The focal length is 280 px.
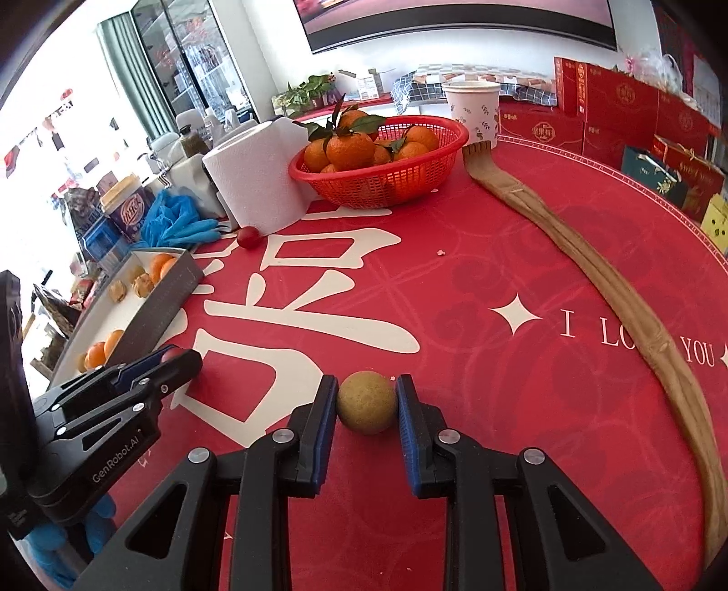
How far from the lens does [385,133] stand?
11.07 inches

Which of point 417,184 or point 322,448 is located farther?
point 417,184

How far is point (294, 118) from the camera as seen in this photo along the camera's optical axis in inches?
59.25

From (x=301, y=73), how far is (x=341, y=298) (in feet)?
6.85

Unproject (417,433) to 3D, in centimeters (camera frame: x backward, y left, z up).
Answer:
(-7.8, -1.5, -3.7)

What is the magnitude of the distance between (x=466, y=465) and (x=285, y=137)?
28.3cm

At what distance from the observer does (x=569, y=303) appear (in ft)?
0.43

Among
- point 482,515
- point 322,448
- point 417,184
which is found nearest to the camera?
point 482,515

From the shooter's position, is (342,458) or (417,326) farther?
(417,326)

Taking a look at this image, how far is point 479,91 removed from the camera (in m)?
0.21

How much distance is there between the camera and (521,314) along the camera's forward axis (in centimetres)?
13.7

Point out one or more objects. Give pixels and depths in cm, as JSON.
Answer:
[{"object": "tan round fruit", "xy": [366, 403], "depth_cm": 10.0}]

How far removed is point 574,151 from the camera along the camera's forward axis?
0.83 metres

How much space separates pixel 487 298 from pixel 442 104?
149.5 cm

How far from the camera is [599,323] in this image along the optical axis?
0.386 feet

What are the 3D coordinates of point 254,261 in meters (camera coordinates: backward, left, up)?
(-0.233, 0.100, 0.044)

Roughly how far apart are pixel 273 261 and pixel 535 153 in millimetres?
318

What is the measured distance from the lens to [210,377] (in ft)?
0.54
